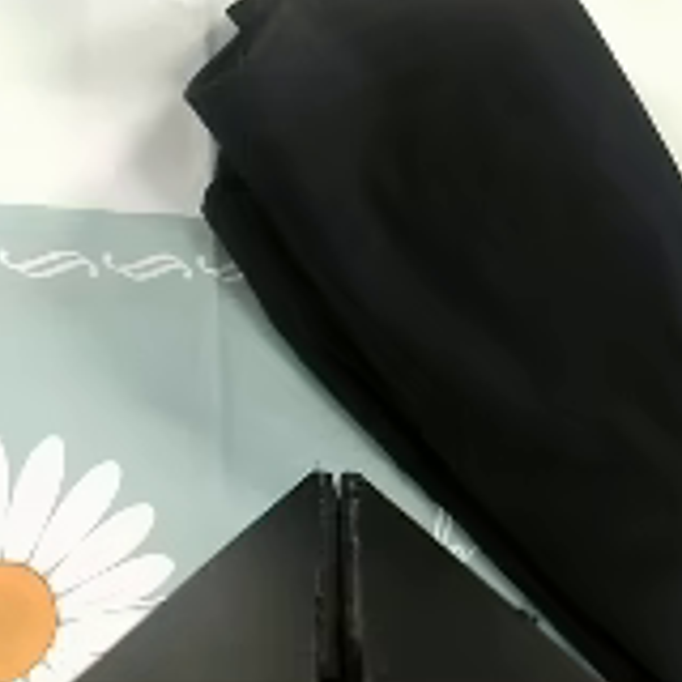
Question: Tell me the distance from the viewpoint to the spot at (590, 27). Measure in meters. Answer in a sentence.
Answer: The spot at (590, 27) lies at roughly 0.464 m from the camera.

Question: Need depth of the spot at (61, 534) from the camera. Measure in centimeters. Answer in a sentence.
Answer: The spot at (61, 534) lies at roughly 33.0 cm from the camera.

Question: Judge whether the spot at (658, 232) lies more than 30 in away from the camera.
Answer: No.

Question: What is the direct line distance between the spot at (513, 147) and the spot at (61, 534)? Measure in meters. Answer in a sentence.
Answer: The spot at (513, 147) and the spot at (61, 534) are 0.235 m apart.

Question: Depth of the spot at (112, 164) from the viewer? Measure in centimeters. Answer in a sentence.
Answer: The camera sees the spot at (112, 164) at a depth of 35.0 cm.

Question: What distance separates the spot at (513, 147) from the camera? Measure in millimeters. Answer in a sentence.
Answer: The z-distance from the camera to the spot at (513, 147) is 424 mm.

